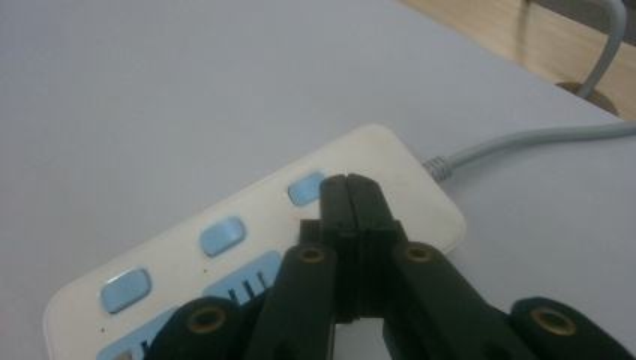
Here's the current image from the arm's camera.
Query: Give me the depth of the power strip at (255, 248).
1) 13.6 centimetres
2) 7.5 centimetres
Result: 1
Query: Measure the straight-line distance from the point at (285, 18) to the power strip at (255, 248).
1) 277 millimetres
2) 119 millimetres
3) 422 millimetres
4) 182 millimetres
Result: 4
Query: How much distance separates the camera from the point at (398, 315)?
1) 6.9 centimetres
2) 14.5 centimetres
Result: 1
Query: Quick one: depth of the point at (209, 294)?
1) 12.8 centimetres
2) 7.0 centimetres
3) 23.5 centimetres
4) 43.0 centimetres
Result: 1
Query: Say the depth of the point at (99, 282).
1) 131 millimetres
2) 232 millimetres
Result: 1
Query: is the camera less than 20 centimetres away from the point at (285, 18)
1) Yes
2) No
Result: 2
